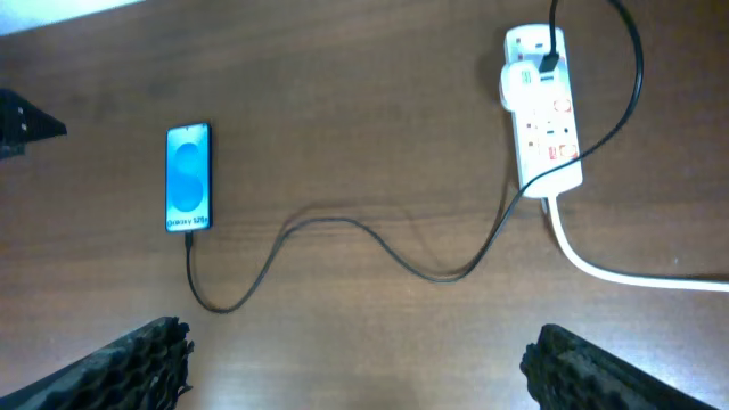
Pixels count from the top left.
1. Roughly how far is the point at <145, 303> from the point at <213, 290> in the actual scene in cm? Tell me briefly.
The straight-line distance between the point at <145, 303> and the point at <213, 290> is 11.2 centimetres.
2. How far off is the point at <515, 238> from whoever took this picture in cm? Tell me briefly.
The point at <515, 238> appears at a camera distance of 44.3 centimetres.
3. Distance from the point at <485, 29> to the point at <681, 316> in cm? Tell me briefly.
Between the point at <681, 316> and the point at <485, 29>, the distance is 40.8 centimetres.
4. The point at <681, 316> — depth in cm? Tell me briefly.
From the lens, the point at <681, 316> is about 39.8 centimetres away.
